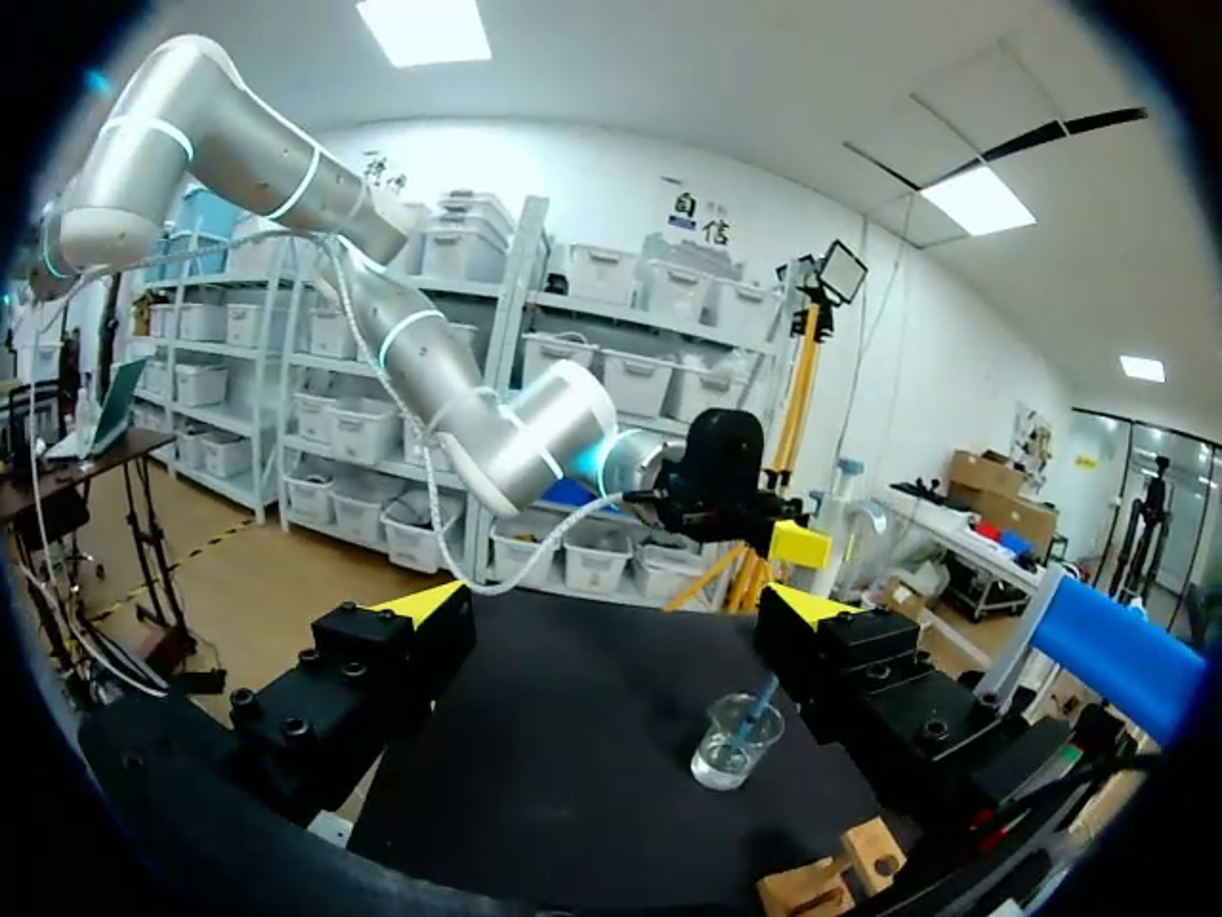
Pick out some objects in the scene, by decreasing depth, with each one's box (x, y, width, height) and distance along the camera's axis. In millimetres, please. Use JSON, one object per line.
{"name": "white plastic storage bin", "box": [634, 544, 71, 56], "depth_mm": 1798}
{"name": "white plastic storage bin", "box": [563, 523, 69, 71], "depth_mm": 1719}
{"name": "white plastic storage bin", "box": [491, 514, 68, 74], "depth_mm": 1667}
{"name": "white plastic storage bin", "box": [638, 262, 74, 61], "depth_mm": 1617}
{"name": "white plastic storage bin", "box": [332, 474, 71, 70], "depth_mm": 1584}
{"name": "white plastic storage bin", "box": [603, 350, 73, 68], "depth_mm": 1576}
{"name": "white plastic storage bin", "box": [284, 460, 52, 65], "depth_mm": 1547}
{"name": "white plastic storage bin", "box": [567, 245, 71, 61], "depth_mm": 1544}
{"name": "white plastic storage bin", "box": [309, 309, 48, 50], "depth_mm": 1540}
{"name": "white plastic storage bin", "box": [294, 392, 42, 51], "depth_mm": 1536}
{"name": "white plastic storage bin", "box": [382, 489, 82, 84], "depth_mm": 1536}
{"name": "white plastic storage bin", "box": [521, 332, 77, 56], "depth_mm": 1524}
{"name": "white plastic storage bin", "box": [422, 220, 86, 63], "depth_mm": 1508}
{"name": "white plastic storage bin", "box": [328, 397, 71, 67], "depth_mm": 1482}

